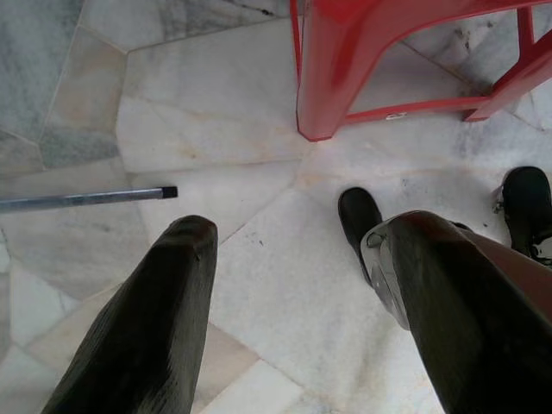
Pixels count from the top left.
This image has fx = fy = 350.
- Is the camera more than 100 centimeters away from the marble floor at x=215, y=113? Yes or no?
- no
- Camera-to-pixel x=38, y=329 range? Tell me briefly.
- About 75.3 centimeters.
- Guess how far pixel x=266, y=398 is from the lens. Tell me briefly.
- About 70.2 centimeters.
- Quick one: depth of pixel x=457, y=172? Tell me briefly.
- 63.3 centimeters.
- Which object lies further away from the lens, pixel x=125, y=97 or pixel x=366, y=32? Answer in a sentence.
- That would be pixel x=125, y=97.
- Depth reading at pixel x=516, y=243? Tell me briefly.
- 62.9 centimeters from the camera.
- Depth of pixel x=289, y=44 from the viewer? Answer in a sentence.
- Its depth is about 62.9 centimeters.
